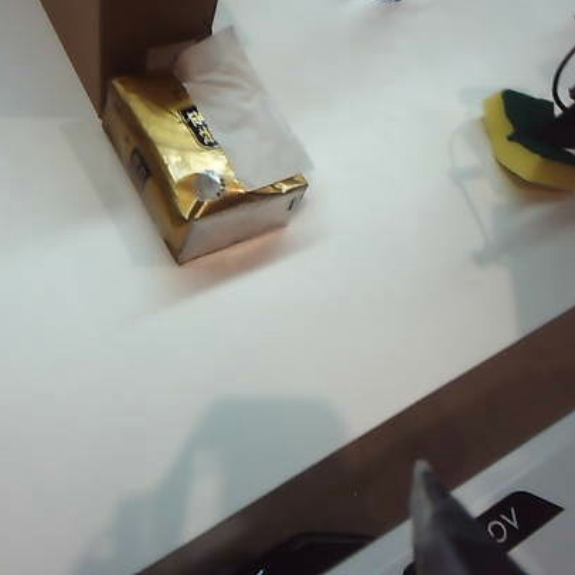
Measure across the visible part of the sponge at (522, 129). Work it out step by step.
Actual size ~ 10.5 cm
Edge pixels: (500, 92), (559, 189)
Size in the image = sqrt((559 - 500)**2 + (189 - 92)**2) = 114 px
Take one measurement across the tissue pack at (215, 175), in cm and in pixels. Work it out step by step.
Actual size ~ 13.7 cm
Edge pixels: (161, 74), (249, 237)
Size in the image = sqrt((249 - 161)**2 + (237 - 74)**2) = 185 px
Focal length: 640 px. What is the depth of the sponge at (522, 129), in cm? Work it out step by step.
Distance from the camera = focal length * actual size / size in the image = 640 * 10.5 / 114 = 58.9 cm
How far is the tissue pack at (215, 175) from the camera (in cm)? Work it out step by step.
Distance from the camera = focal length * actual size / size in the image = 640 * 13.7 / 185 = 47.4 cm
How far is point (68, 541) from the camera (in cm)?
36.6
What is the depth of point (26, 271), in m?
0.44
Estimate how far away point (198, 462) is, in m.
0.40
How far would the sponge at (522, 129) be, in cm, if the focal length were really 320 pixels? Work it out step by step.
Distance from the camera = focal length * actual size / size in the image = 320 * 10.5 / 114 = 29.5 cm
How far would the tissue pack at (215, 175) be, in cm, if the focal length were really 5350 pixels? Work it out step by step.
Distance from the camera = focal length * actual size / size in the image = 5350 * 13.7 / 185 = 396.2 cm
